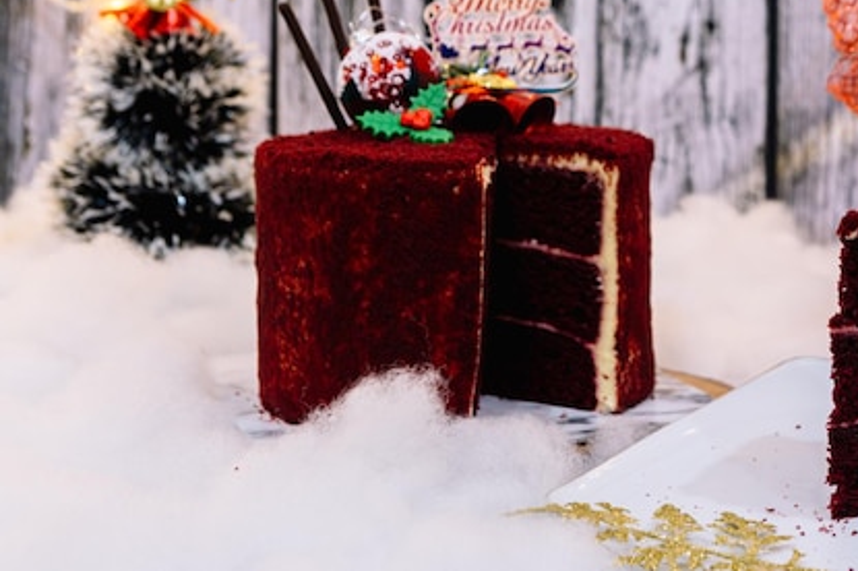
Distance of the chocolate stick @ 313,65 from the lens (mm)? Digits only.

808

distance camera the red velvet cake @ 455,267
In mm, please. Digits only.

749

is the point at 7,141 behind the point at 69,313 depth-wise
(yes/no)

Yes

